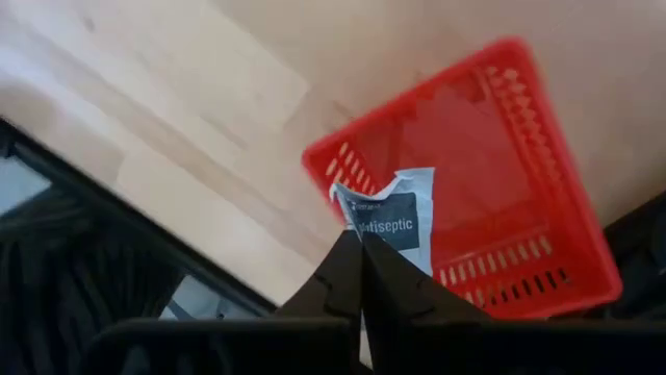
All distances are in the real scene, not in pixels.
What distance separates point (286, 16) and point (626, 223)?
247 millimetres

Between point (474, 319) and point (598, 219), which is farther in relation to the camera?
point (598, 219)

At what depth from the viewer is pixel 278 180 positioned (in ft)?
0.850

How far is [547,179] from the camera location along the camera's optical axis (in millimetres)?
188

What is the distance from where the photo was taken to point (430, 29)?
193mm

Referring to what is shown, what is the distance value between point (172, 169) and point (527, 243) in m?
0.265

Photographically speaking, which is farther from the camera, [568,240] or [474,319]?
[568,240]

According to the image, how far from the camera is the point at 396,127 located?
215 millimetres

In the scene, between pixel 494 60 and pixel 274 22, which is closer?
pixel 494 60

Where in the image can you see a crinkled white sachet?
[391,214]

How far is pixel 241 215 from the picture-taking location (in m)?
0.282

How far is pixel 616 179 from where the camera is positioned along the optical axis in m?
0.206

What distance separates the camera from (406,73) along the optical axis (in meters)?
0.206

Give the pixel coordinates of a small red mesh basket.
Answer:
[489, 176]

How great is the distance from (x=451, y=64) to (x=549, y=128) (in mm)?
73

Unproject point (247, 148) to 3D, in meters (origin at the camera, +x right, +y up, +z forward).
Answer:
(-0.064, 0.029, 0.252)

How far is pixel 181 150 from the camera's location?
25.8 cm

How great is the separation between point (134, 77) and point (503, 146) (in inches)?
9.89

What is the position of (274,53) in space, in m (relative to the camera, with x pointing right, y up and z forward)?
(-0.038, 0.087, 0.218)
